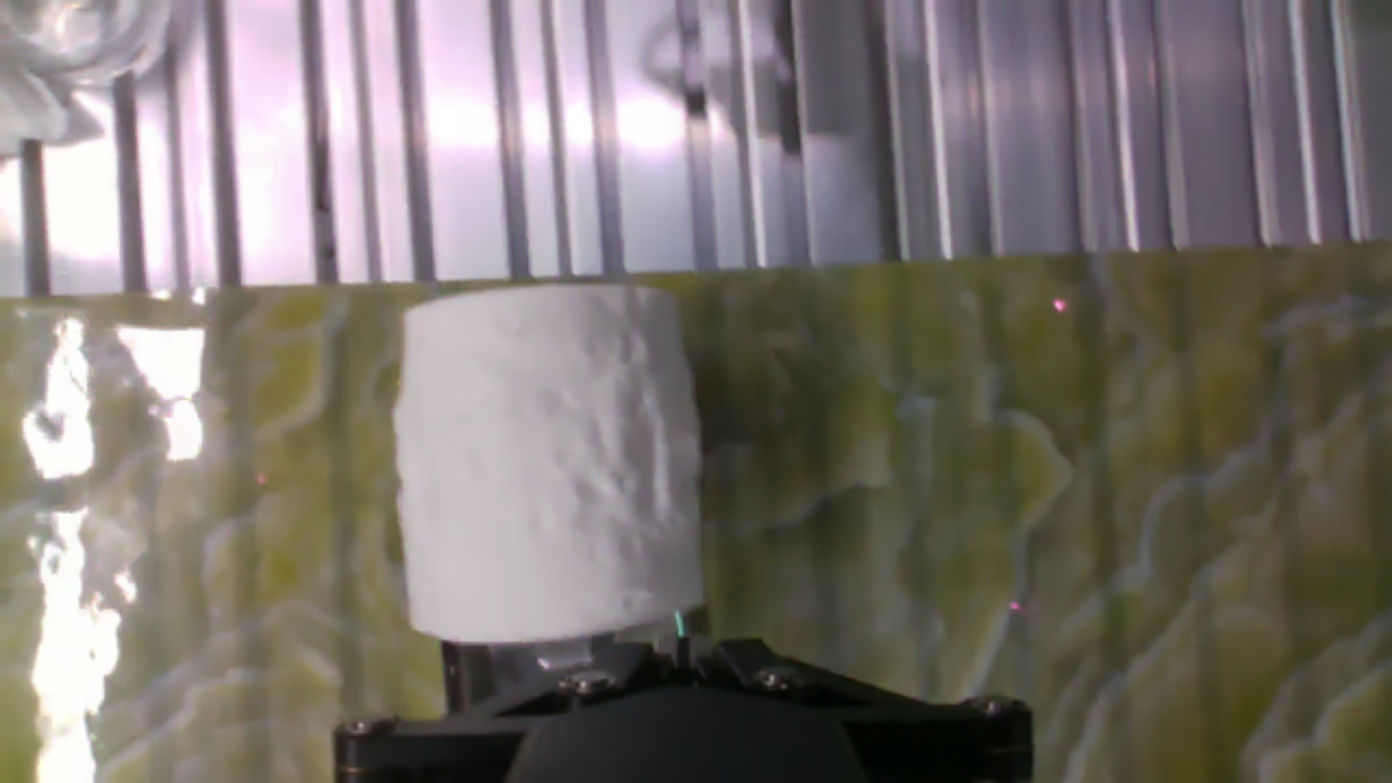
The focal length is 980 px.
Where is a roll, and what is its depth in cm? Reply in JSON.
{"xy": [549, 431], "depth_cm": 30.1}
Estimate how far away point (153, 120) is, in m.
0.41
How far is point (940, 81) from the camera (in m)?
0.42
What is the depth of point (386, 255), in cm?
41.8
